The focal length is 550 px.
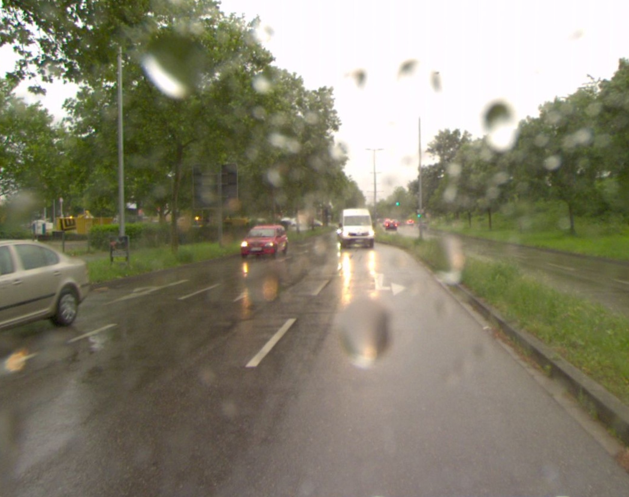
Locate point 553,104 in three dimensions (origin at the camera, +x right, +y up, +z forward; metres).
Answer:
(17.40, 10.37, 37.06)

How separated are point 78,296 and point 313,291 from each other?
556cm

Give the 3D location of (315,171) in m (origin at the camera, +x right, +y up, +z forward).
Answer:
(0.50, 7.17, 50.64)

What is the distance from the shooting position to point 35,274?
30.5 ft

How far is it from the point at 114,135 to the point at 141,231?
17.5 m

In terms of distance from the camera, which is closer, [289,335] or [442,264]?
[289,335]

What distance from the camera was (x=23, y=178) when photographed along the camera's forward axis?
4536 centimetres

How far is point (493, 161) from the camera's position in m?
51.8

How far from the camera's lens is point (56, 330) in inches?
367

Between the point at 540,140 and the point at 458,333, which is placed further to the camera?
the point at 540,140

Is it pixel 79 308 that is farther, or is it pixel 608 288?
pixel 608 288

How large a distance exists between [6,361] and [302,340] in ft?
12.7

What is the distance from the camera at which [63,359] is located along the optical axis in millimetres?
7635

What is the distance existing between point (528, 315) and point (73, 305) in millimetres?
7351

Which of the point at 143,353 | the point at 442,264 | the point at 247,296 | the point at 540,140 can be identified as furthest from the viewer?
the point at 540,140

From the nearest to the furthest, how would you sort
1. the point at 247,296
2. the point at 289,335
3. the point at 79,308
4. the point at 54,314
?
the point at 289,335
the point at 54,314
the point at 79,308
the point at 247,296

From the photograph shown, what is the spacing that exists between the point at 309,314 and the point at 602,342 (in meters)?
5.35

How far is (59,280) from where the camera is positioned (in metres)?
9.32

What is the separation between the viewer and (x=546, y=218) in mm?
54347

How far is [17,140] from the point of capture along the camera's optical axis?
145 feet

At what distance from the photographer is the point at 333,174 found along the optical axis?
62.9 metres

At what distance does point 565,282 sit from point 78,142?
2249 centimetres

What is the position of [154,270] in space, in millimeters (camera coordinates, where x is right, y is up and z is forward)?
(-5233, -712, 19331)
